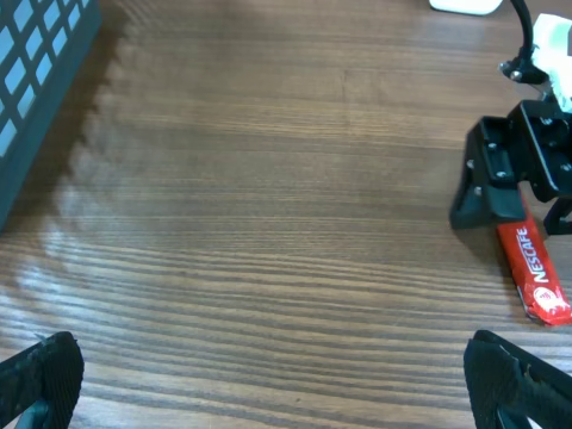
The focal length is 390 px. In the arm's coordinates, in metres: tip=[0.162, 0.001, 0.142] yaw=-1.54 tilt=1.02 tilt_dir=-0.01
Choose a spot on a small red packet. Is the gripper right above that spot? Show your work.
Small red packet: pixel (534, 275)
Going straight down, the gripper lands at: (255, 413)
Offset right in the image ≈ 0.194 m
Offset up in the image ≈ 0.087 m
Image right, in the arm's axes = (cos(yaw), sin(yaw)) = (cos(-1.54), sin(-1.54)) = (0.031, -1.000)
Image up, in the arm's axes = (-sin(yaw), cos(yaw)) = (1.000, 0.031)
Move = offset right × image right + offset up × image up = 0.194 × (0.031, -1.000) + 0.087 × (1.000, 0.031) = (0.093, -0.191) m
Target = tip + move = (0.162, 0.001) + (0.093, -0.191) = (0.255, -0.190) m
Distance to move = √(0.093² + (-0.191)²) = 0.212 m
Lined up (within 0.02 m)? 0.212 ≥ 0.02, so no
